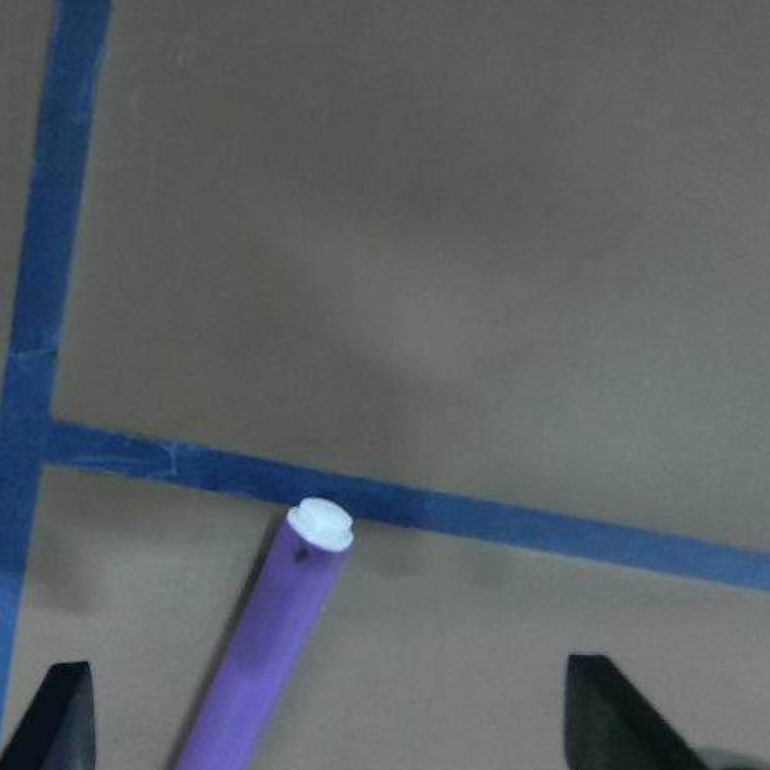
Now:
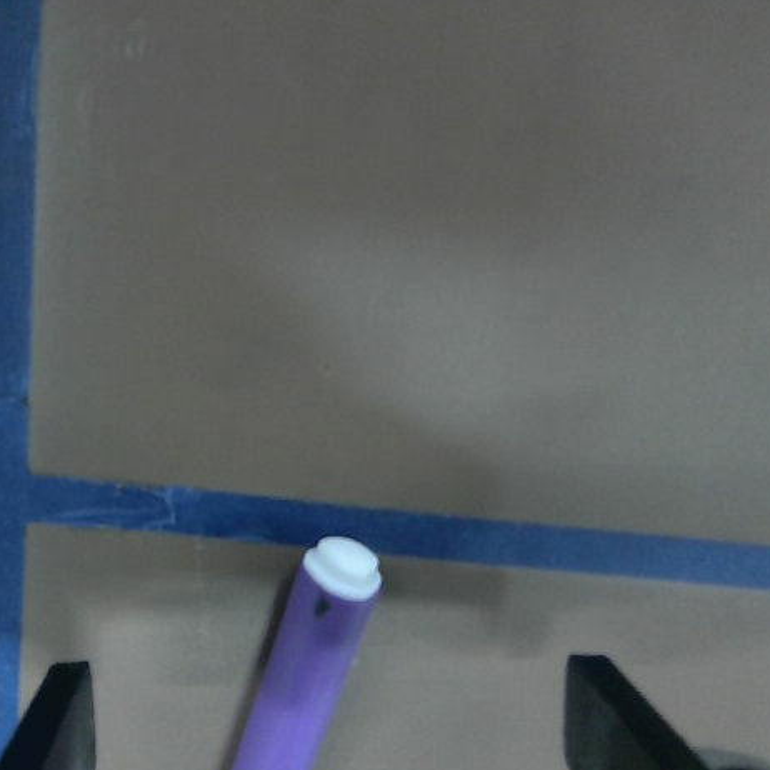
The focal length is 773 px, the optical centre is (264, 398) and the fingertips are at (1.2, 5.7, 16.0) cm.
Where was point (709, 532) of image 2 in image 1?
[634, 520]
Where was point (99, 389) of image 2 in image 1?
[121, 349]
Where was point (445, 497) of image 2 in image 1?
[414, 471]
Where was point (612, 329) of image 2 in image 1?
[567, 338]
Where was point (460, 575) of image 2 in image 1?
[420, 540]
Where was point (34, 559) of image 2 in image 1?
[45, 498]
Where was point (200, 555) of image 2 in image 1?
[195, 506]
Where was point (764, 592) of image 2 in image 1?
[677, 575]
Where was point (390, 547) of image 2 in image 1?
[362, 510]
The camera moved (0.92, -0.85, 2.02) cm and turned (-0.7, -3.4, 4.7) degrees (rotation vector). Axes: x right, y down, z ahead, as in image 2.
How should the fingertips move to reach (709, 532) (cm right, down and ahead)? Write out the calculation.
Match in image 1: (634, 520)
Lens distortion: small
With the camera's turn undone = (634, 520) rotated by (0.7, 3.4, -4.7) degrees = (700, 480)
Disparity in y = 480 − 532 = -52 px
Pixels from centre = 480 − 398 = 82 px
Depth = (focal length × move down − pixels from centre × move ahead) ÷ disparity = (773 × (-0.85) − 82 × 2.02) ÷ (-52) = (-657.05 − 165.64) ÷ (-52) = -822.69 ÷ (-52) = 15.8 cm
Right of the camera = (x − centre x) × depth ÷ focal length = (709 − 264) × 15.8 ÷ 773 = 9.1 cm
Down from the camera = (y − centre y) × depth ÷ focal length = (532 − 398) × 15.8 ÷ 773 = 2.7 cm
From the fingertips = (right, down, depth) − fingertips = (9.1, 2.7, 15.8) − (1.2, 5.7, 16.0) = (7.9, -3.0, -0.2) cm
Would closing now pinch that exact spot? no
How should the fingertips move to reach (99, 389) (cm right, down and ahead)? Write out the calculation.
Match in image 1: (121, 349)
Lens distortion: small
With the camera's turn undone = (121, 349) rotated by (0.7, 3.4, -4.7) degrees = (164, 350)
Disparity in x = 164 − 99 = 65 px
Pixels from centre = 164 − 264 = -100 px
Depth = (focal length × move right − pixels from centre × move ahead) ÷ disparity = (773 × 0.92 − (-100) × 2.02) ÷ 65 = (711.16 − (-202)) ÷ 65 = 913.16 ÷ 65 = 14.0 cm
Right of the camera = (x − centre x) × depth ÷ focal length = (99 − 264) × 14.0 ÷ 773 = -3.0 cm
Down from the camera = (y − centre y) × depth ÷ focal length = (389 − 398) × 14.0 ÷ 773 = -0.2 cm
From the fingertips = (right, down, depth) − fingertips = (-3.0, -0.2, 14.0) − (1.2, 5.7, 16.0) = (-4.2, -5.9, -2.0) cm
Would closing now pinch that exact spot? no
